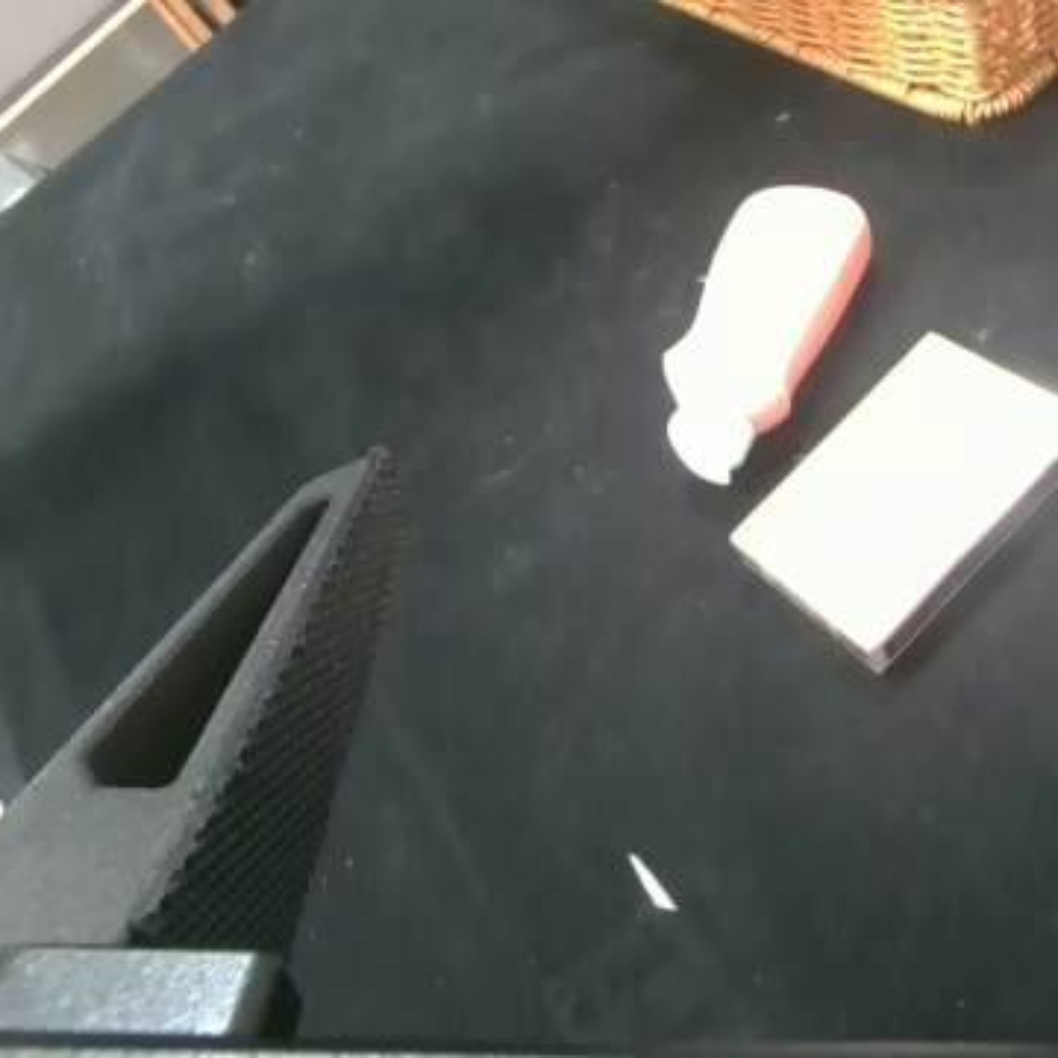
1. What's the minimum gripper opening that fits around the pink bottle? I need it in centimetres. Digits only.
5
